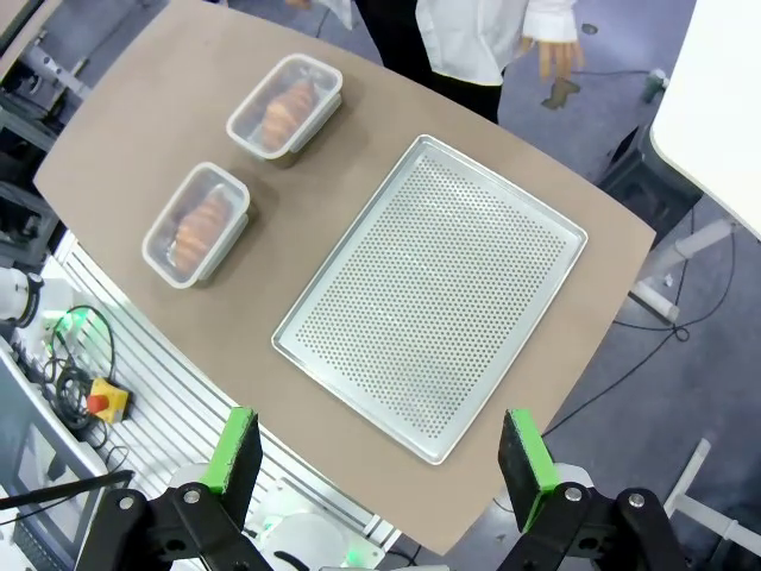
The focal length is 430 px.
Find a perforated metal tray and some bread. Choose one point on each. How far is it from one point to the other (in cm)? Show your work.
Perforated metal tray: at (413, 320), depth: about 61.7 cm
Bread: at (199, 231), depth: about 65.3 cm
Offset in the image plane: about 36.9 cm
Depth offset = 65.3 - 61.7 = 3.6 cm
Straight-line distance = sqrt(offset in the image plane^2 + depth offset^2) = sqrt(36.9^2 + 3.6^2) = 37.1 cm
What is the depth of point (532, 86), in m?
1.60
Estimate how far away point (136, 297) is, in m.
0.69
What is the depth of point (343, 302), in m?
0.64
